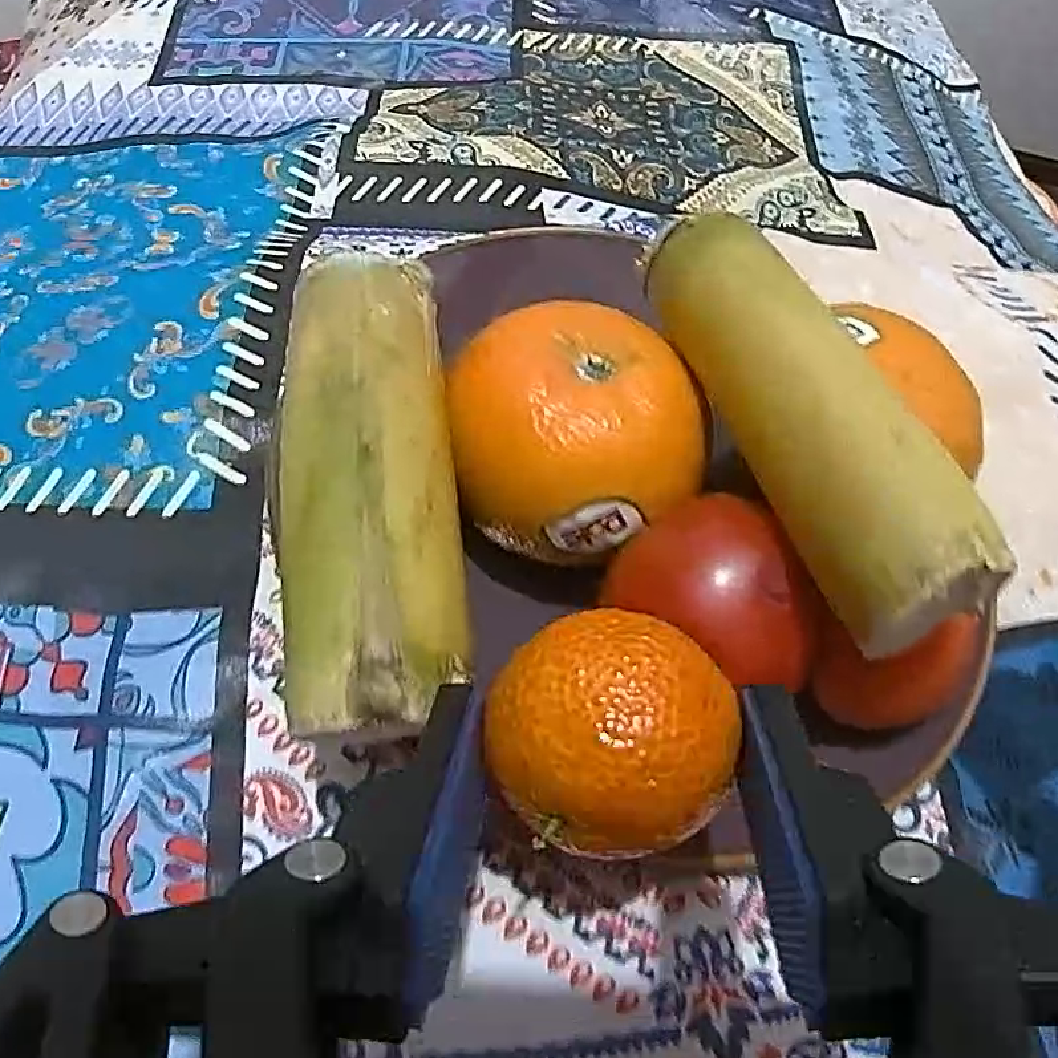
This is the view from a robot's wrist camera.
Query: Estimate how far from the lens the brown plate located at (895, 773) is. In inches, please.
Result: 6.9 in
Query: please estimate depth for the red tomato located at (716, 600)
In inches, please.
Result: 5.9 in
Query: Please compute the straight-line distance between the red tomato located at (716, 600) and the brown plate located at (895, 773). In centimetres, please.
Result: 6.8 cm
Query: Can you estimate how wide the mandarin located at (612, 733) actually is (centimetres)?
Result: 3.6 cm
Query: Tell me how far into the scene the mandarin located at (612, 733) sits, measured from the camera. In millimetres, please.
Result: 103 mm
